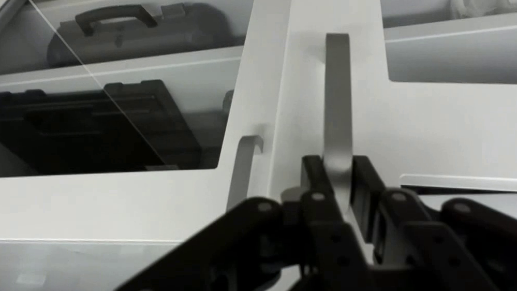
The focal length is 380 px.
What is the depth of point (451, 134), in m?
0.196
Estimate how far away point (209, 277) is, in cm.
9.1
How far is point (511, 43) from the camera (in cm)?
42.5
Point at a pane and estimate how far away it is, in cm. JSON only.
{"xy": [490, 17], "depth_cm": 42.5}
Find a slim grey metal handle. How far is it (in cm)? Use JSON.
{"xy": [339, 145], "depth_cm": 16.4}
